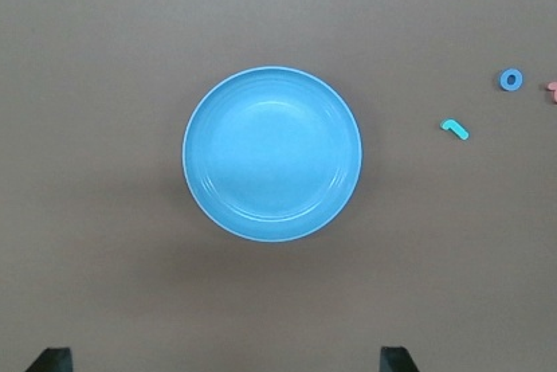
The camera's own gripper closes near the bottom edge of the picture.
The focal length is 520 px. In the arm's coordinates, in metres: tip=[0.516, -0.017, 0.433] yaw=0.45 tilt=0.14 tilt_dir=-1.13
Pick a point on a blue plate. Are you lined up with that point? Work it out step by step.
Blue plate: at (273, 138)
Going straight down, the gripper lands at: (251, 128)
Error right in the picture: about 0.024 m
Error up in the picture: about -0.012 m
Picture right, in the arm's axes = (cos(yaw), sin(yaw)) = (cos(0.45), sin(0.45)) = (0.900, 0.435)
Picture up, in the arm's axes = (-sin(yaw), cos(yaw)) = (-0.435, 0.900)
Move = error right * picture right + error up * picture up = 0.024 * (0.900, 0.435) + (-0.012) * (-0.435, 0.900) = (0.027, 0.000) m
Target = tip + move = (0.516, -0.017) + (0.027, 0.000) = (0.543, -0.017) m
Length of the move = sqrt(0.027^2 + 0.000^2) = 0.027 m
Lined up (within 0.02 m)? 0.027 >= 0.02, so no
